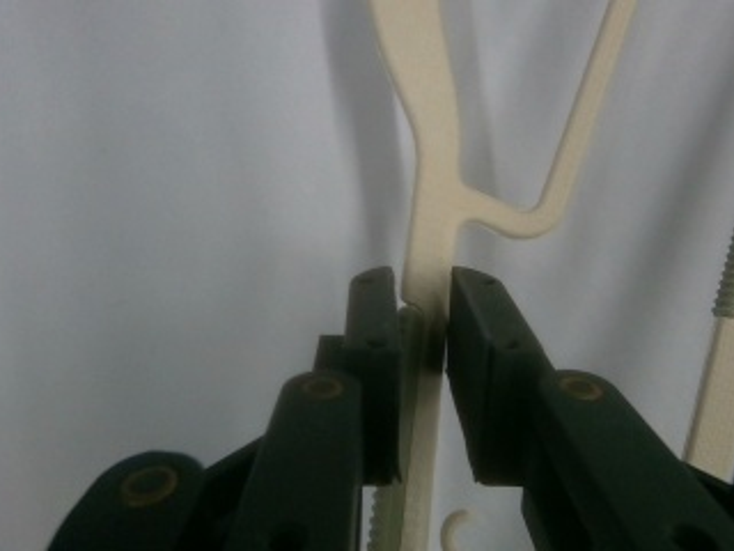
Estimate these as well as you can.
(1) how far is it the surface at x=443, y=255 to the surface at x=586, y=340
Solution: That's roughly 78 mm.
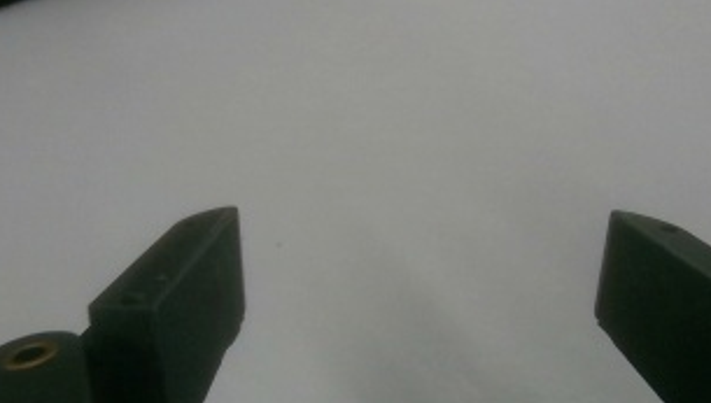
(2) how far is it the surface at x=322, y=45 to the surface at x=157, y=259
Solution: That's roughly 226 mm.
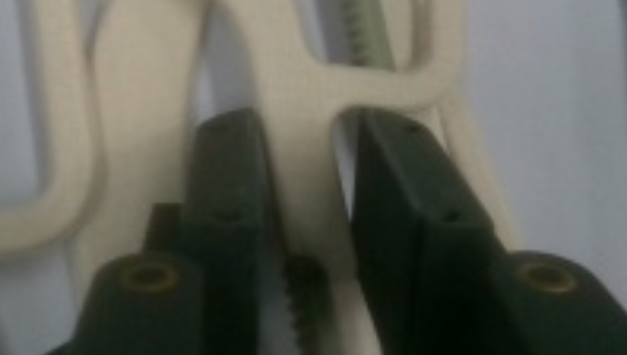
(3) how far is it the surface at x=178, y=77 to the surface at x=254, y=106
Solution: That's roughly 11 mm.
